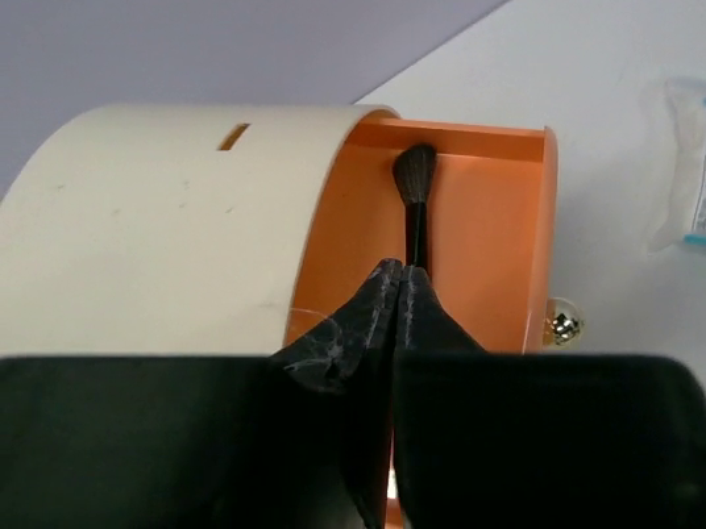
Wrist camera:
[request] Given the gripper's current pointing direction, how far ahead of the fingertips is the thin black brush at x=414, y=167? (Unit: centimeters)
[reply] About 11.5 centimeters, forward only.
